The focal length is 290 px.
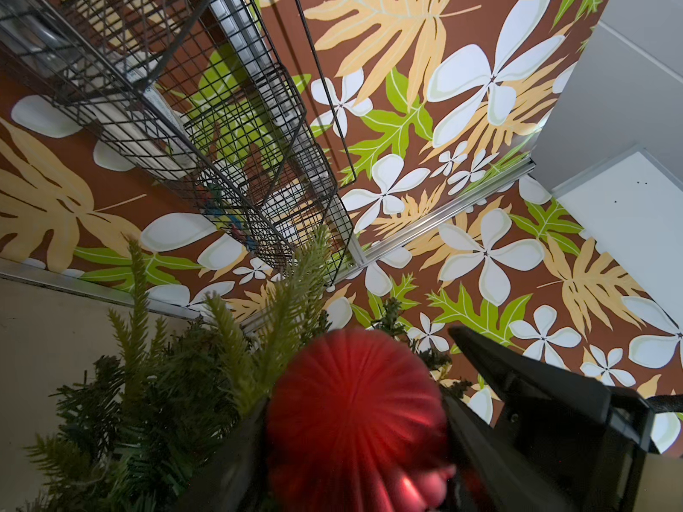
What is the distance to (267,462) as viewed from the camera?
0.244 feet

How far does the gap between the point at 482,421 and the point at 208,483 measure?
0.231ft

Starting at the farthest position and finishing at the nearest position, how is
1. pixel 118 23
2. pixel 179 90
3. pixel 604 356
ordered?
pixel 604 356 → pixel 179 90 → pixel 118 23

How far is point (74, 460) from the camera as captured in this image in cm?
16.7

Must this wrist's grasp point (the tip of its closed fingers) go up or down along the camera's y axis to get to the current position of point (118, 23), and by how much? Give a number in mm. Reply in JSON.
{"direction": "up", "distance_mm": 237}

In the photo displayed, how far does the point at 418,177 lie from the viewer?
636 mm

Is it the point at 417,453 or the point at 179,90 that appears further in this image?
the point at 179,90

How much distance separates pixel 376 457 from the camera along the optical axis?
0.067 metres

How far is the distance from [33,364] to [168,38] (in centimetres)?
36.9

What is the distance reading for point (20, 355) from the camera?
339mm

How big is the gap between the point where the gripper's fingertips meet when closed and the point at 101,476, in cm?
13.6

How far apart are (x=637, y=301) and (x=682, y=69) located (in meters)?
1.426

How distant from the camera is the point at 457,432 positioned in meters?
0.077

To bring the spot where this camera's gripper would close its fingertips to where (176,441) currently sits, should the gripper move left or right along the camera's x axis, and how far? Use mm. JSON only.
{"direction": "left", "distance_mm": 104}

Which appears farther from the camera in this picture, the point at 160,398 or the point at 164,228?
the point at 164,228

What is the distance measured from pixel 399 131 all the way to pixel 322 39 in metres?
0.208

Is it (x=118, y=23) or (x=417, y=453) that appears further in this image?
(x=118, y=23)

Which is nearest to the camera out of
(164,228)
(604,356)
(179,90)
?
(179,90)

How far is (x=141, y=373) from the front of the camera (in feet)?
0.623

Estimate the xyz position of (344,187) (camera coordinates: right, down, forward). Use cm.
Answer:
(0.8, -12.5, 55.4)

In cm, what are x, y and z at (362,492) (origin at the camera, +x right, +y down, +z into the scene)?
(0.5, 4.9, 6.4)

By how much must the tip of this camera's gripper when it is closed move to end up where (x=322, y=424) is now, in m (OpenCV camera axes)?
(-0.009, -0.011, -0.025)

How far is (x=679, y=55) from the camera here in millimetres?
1238

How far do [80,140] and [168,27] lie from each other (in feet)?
0.501

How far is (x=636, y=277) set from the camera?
65.1 centimetres

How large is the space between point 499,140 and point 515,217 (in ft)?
0.748

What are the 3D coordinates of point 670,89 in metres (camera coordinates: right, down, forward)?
(1.604, -0.760, 1.310)
